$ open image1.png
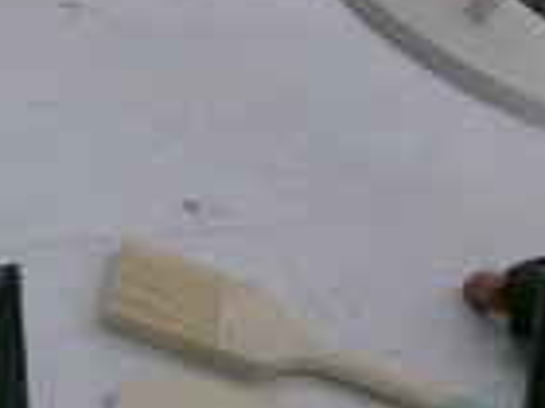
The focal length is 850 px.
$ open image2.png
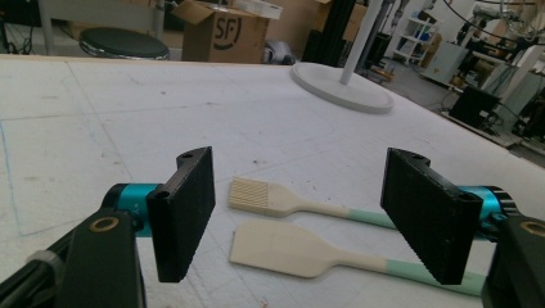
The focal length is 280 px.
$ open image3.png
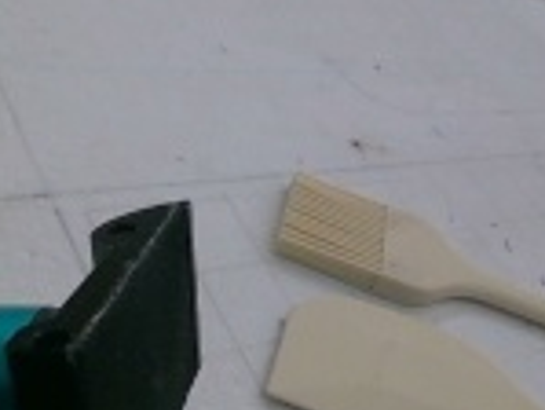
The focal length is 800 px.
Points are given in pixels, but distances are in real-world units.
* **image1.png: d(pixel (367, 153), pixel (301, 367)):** 5.9 inches.
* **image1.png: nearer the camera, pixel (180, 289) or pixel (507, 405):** Pixel (180, 289).
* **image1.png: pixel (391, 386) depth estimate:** 9.0 inches.
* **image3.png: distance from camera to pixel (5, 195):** 7.6 inches.
